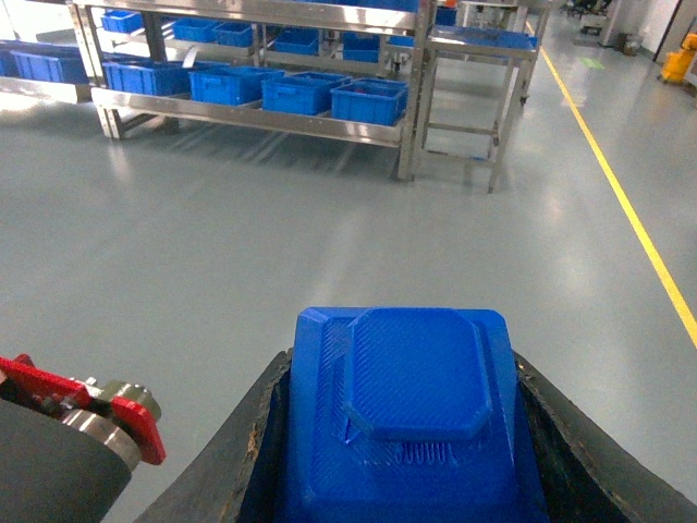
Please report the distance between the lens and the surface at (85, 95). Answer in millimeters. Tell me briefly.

From the viewpoint of this photo, the surface at (85, 95) is 2662 millimeters away.

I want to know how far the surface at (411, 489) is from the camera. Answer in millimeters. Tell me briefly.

The surface at (411, 489) appears at a camera distance of 70 millimeters.

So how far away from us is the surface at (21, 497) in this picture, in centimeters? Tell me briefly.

Seen from the camera, the surface at (21, 497) lies at a depth of 34.7 centimeters.

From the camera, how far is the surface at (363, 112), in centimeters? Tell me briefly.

In camera coordinates, the surface at (363, 112) has a depth of 237.6 centimeters.

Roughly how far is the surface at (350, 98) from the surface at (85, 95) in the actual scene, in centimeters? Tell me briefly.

The distance of the surface at (350, 98) from the surface at (85, 95) is about 165.2 centimeters.

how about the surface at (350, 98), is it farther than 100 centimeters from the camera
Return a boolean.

True

